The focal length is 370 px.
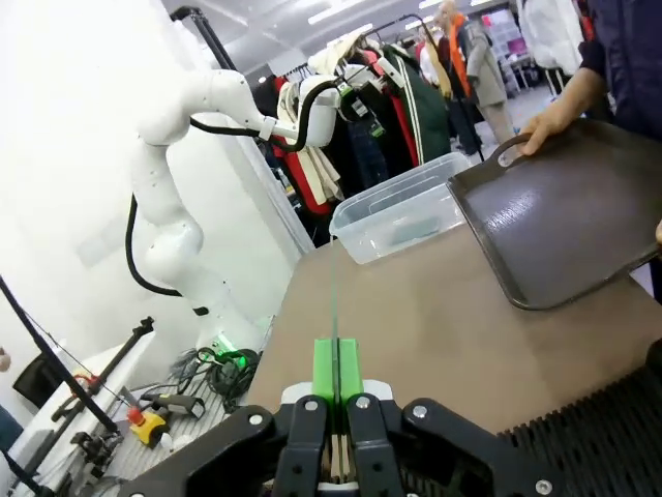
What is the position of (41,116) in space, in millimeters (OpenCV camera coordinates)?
(-1881, -907, 1771)

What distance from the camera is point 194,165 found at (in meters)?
1.868

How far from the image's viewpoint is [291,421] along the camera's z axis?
0.322ft

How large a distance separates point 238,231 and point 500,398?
1.823 m

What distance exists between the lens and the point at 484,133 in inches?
132.13

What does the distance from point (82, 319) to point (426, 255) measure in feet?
8.919

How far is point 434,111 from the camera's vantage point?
167.4 cm

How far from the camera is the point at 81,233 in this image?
2.106 meters

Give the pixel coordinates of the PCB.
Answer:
[335, 301]

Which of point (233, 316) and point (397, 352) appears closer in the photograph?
point (397, 352)

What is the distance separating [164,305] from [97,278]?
0.582 meters

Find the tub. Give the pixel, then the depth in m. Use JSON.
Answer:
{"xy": [403, 212], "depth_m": 0.710}

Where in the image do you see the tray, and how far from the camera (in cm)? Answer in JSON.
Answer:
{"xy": [570, 216], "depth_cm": 36.6}

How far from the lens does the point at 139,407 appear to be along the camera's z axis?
93.6 centimetres

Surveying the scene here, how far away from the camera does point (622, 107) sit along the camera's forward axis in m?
0.355

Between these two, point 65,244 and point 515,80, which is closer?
point 65,244

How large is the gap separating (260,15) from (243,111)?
3516mm

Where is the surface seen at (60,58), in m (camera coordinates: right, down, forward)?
(-1.674, -1.221, 1.624)

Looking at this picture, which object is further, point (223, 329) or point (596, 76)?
point (223, 329)

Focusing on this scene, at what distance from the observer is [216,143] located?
1.835 m
